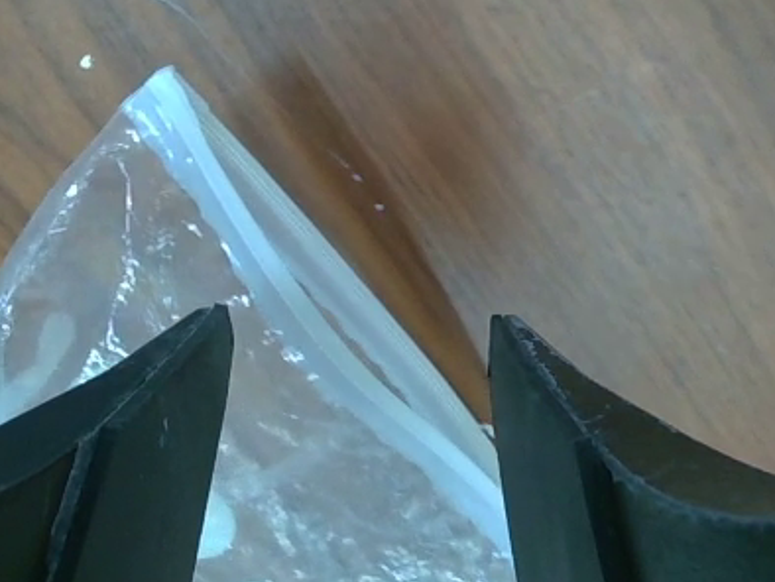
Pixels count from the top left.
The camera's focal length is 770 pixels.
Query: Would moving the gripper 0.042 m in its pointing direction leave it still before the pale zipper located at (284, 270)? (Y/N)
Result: N
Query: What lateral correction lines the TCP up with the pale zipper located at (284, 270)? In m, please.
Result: Left by 0.016 m
